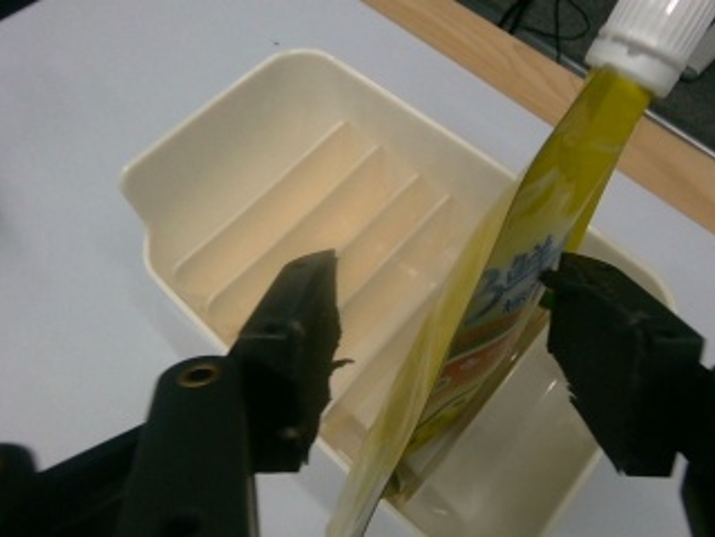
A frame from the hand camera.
Estimate the distance from the camera to the tray located at (249,146). Reply in plain English. -> 27.7 centimeters from the camera.
How far away from the viewer does the spot at pixel (626,439) sit? Reply in plain English. -> Around 7.2 centimeters.
Estimate the distance from the camera to the spot at pixel (599,209). Reply in plain English. -> It's roughly 31.7 centimeters from the lens.
